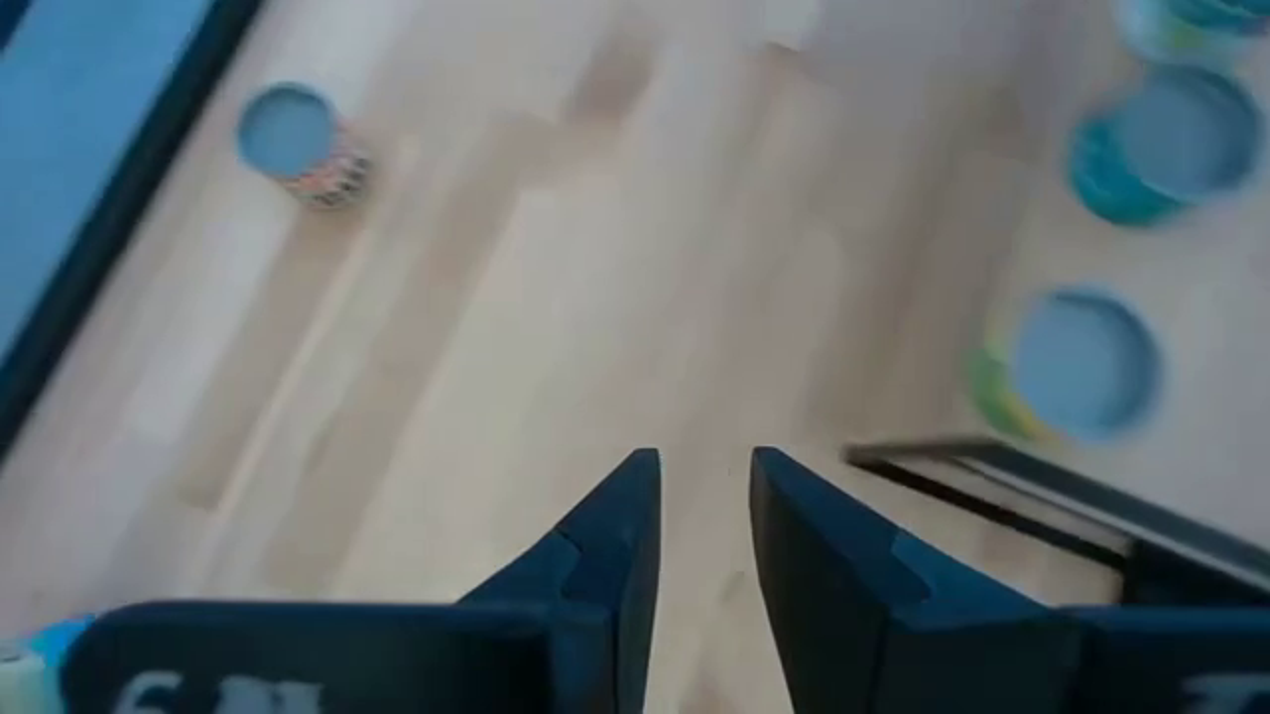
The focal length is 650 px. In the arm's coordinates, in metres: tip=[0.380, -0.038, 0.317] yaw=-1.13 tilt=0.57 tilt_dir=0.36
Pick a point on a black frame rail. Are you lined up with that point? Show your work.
Black frame rail: pixel (1183, 582)
Going straight down, the gripper lands at: (631, 501)
Offset right in the picture ≈ 0.336 m
Offset up in the picture ≈ -0.049 m
Picture right, in the arm's axes = (cos(yaw), sin(yaw)) = (cos(-1.13), sin(-1.13)) = (0.427, -0.904)
Picture up, in the arm's axes = (-sin(yaw), cos(yaw)) = (0.904, 0.427)
Move = offset right × picture right + offset up × picture up = 0.336 × (0.427, -0.904) + (-0.049) × (0.904, 0.427) = (0.099, -0.325) m
Goal = tip + move = (0.380, -0.038) + (0.099, -0.325) = (0.479, -0.363) m
Distance to move = √(0.099² + (-0.325)²) = 0.340 m
Lined up (within 0.02 m)? 0.340 ≥ 0.02, so no
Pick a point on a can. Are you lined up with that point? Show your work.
Can: pixel (1165, 147)
Going straight down, the gripper lands at: (631, 501)
Offset right in the picture ≈ 0.226 m
Offset up in the picture ≈ 0.148 m
Picture right, in the arm's axes = (cos(yaw), sin(yaw)) = (cos(-1.13), sin(-1.13)) = (0.427, -0.904)
Picture up, in the arm's axes = (-sin(yaw), cos(yaw)) = (0.904, 0.427)
Move = offset right × picture right + offset up × picture up = 0.226 × (0.427, -0.904) + 0.148 × (0.904, 0.427) = (0.230, -0.141) m
Goal = tip + move = (0.380, -0.038) + (0.230, -0.141) = (0.610, -0.179) m
Distance to move = √(0.230² + (-0.141)²) = 0.270 m
Lined up (within 0.02 m)? 0.270 ≥ 0.02, so no
